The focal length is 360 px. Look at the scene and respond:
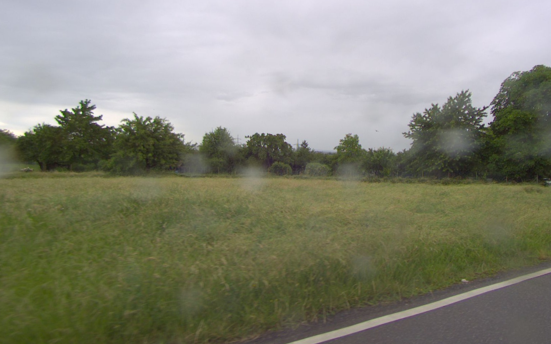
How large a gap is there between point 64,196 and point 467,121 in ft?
112

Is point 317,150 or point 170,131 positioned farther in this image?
point 317,150

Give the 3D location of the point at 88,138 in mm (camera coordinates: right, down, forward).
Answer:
(-22937, -3972, 44532)

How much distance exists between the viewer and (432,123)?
33.4m

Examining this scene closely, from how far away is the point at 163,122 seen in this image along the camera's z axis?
42511 mm

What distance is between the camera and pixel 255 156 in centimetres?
5861

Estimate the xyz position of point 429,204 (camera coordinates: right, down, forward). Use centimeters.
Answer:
(476, 97, 1084)

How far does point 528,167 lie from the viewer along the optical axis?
29.6 metres

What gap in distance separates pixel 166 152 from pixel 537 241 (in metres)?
37.1

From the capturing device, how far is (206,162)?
2166 inches

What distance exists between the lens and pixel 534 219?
758 cm

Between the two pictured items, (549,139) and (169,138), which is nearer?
(549,139)

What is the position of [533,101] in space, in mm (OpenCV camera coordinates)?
(21118, -5513, 28055)

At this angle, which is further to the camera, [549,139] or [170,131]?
[170,131]

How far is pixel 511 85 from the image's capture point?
1179 inches

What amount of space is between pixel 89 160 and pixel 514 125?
44592 millimetres

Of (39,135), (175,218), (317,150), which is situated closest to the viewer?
(175,218)

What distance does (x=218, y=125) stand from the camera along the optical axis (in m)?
61.1

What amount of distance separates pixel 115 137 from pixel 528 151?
39928mm

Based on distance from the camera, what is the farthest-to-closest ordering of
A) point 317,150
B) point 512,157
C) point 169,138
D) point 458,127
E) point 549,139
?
point 317,150 > point 169,138 > point 458,127 > point 512,157 > point 549,139

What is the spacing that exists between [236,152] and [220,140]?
455 centimetres

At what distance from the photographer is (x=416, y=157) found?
115 ft

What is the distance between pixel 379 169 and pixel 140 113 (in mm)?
26584
